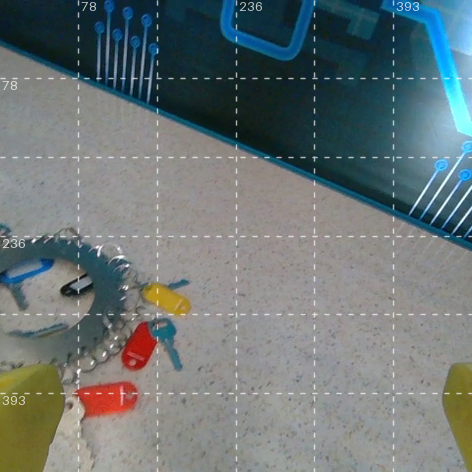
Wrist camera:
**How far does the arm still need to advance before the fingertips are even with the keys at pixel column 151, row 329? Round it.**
Approximately 20 cm

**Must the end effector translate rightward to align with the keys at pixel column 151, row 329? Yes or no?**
No

